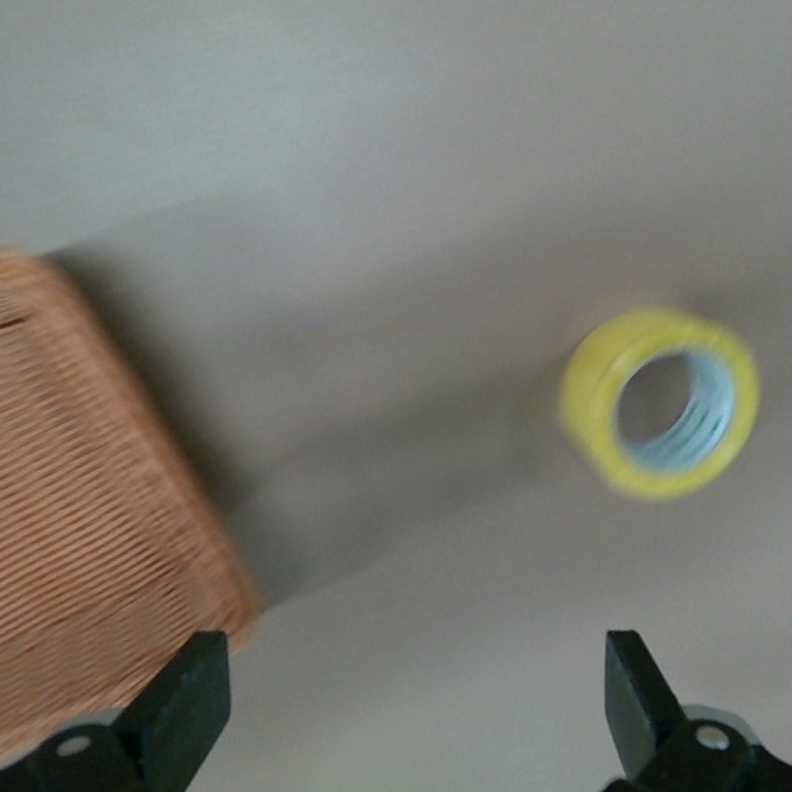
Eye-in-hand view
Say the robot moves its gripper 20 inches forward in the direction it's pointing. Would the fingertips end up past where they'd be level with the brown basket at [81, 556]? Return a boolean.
True
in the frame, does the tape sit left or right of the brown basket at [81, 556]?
Right.
